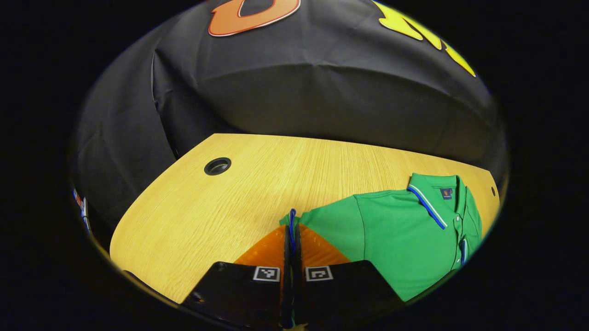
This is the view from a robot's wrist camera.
**Question:** I want to know how far the surface at (202,135) is from the surface at (211,229).
A. 0.383 meters
B. 0.716 meters
**Answer:** A.

**Question:** Roughly how far is the surface at (203,243) from the surface at (189,208) in the actual scene?
A. 0.063 meters
B. 0.126 meters
**Answer:** A.

**Question:** whats closer to the camera the surface at (180,150) or the surface at (337,204)
A. the surface at (180,150)
B. the surface at (337,204)
**Answer:** B.

**Question:** between the surface at (202,135) and the surface at (203,243) which is further from camera
A. the surface at (202,135)
B. the surface at (203,243)
**Answer:** A.

